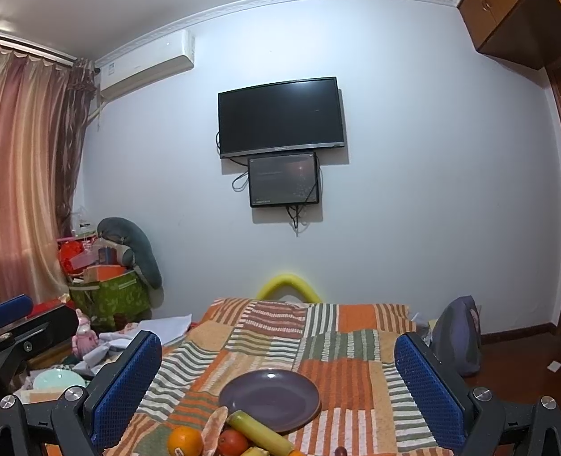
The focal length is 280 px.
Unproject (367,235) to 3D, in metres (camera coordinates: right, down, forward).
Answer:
(0.495, 0.034, 1.526)

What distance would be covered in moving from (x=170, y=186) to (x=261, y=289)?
91.2cm

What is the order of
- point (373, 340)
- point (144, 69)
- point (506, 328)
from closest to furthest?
1. point (373, 340)
2. point (506, 328)
3. point (144, 69)

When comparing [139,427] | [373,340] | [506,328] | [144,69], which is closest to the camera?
[139,427]

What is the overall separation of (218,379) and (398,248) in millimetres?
1286

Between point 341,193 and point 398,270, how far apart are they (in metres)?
0.560

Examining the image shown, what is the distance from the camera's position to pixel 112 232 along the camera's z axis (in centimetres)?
166.8

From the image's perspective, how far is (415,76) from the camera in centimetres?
139.8

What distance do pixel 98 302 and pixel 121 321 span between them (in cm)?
37.6

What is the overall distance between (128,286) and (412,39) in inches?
98.43

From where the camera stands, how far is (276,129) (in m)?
1.515

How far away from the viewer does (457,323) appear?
4.066 feet

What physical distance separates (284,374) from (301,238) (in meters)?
1.109

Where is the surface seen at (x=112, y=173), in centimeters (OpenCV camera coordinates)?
(-129.6, -45.4, 184.4)

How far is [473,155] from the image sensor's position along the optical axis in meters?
1.360

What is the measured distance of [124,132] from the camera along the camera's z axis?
1808mm

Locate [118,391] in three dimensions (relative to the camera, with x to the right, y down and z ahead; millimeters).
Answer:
(-56, 54, 71)

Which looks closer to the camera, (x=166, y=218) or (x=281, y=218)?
(x=281, y=218)

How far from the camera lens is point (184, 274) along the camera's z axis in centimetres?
176.1

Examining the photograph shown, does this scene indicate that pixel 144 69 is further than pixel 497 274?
Yes

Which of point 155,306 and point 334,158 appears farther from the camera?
point 155,306

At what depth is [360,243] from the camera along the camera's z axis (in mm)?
1537

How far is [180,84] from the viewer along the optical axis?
66.70 inches
